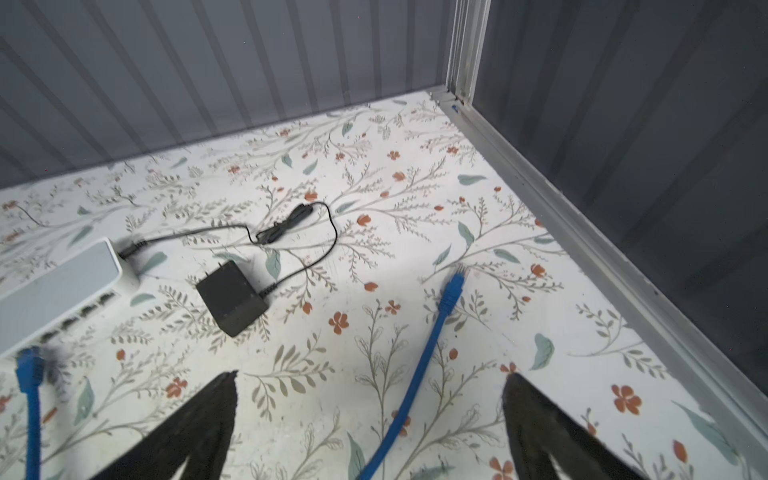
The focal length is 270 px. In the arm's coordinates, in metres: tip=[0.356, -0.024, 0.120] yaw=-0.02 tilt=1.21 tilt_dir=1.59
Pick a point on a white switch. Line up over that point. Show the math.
White switch: pixel (62, 291)
Going straight down, the gripper lands at: (381, 436)
Error right in the image ≈ -0.290 m
Error up in the image ≈ 0.105 m
Image right, in the arm's axes = (cos(yaw), sin(yaw)) = (cos(-0.02), sin(-0.02)) = (1.000, -0.020)
Image up, in the arm's axes = (-sin(yaw), cos(yaw)) = (0.020, 1.000)
Move = error right * image right + error up * image up = -0.290 * (1.000, -0.020) + 0.105 * (0.020, 1.000) = (-0.288, 0.111) m
New position = tip + move = (0.356, -0.024) + (-0.288, 0.111) = (0.068, 0.087) m
Length of the move = sqrt((-0.288)^2 + 0.111^2) = 0.309 m
Already lined up (within 0.02 m)? 0.309 >= 0.02, so no
